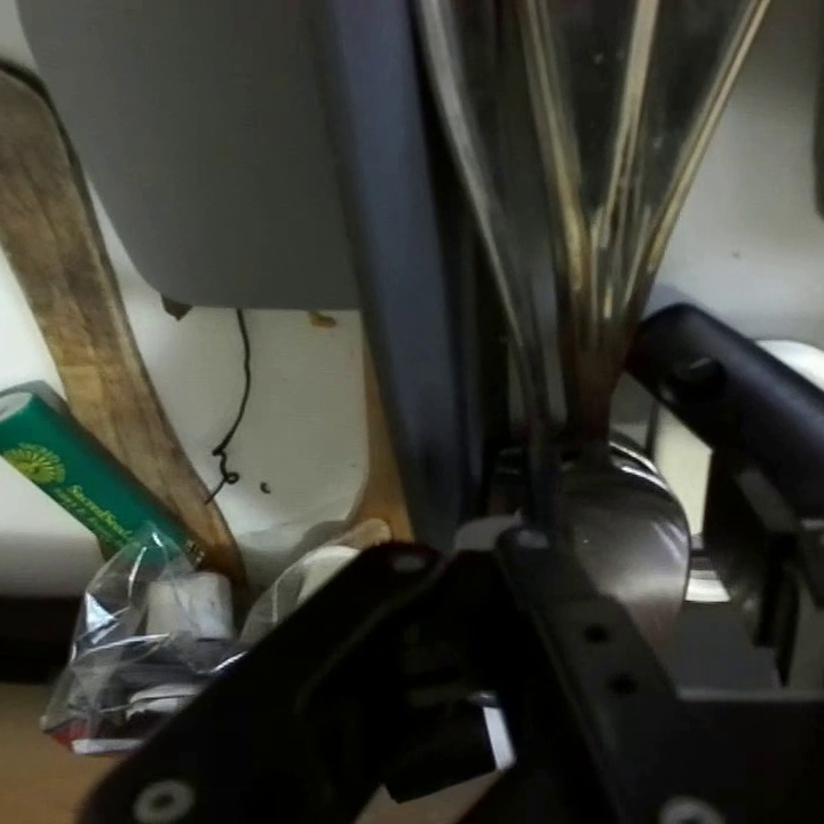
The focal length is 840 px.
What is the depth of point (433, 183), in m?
0.146
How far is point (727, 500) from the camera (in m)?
0.155
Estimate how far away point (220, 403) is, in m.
0.240
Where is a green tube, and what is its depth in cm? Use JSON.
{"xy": [26, 425], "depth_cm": 23.1}
